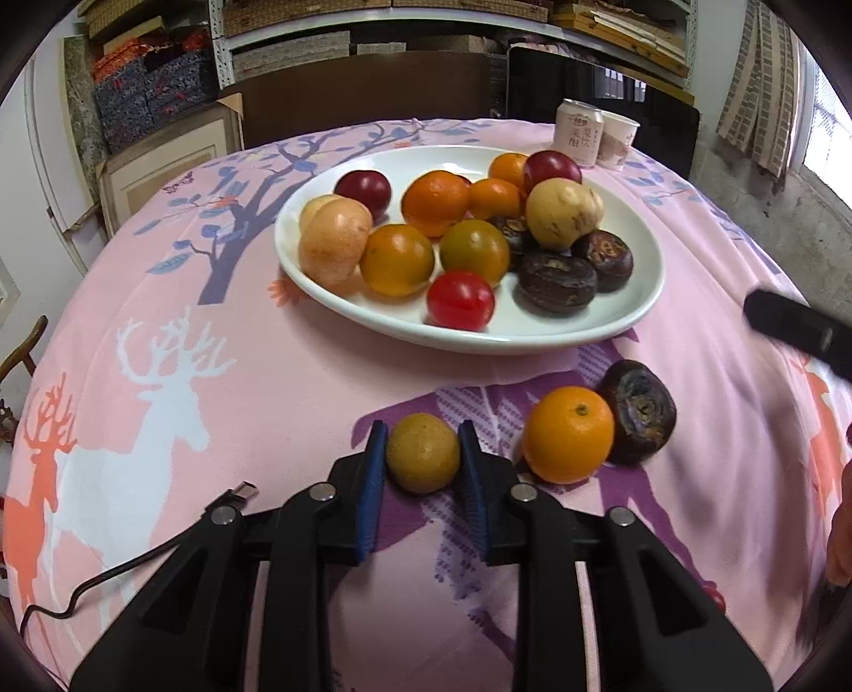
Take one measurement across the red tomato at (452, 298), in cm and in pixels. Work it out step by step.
Real size ≈ 3.0 cm
Edges: (426, 295), (495, 305)
Size in pixels = √((495 − 426)² + (305 − 295)²) = 70 px
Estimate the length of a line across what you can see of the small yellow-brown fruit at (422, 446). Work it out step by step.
Real size ≈ 3.0 cm
Edges: (422, 412), (422, 495)
Size in pixels = 495 − 412 = 83 px
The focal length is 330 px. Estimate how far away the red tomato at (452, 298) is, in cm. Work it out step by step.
Depth = focal length × real size / size in pixels = 330 × 3.0 / 70 = 14.1 cm
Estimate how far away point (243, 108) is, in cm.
71.6
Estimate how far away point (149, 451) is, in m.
0.12
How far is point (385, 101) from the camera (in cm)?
82.0
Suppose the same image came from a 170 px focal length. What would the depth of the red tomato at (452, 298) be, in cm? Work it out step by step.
Depth = focal length × real size / size in pixels = 170 × 3.0 / 70 = 7.3 cm
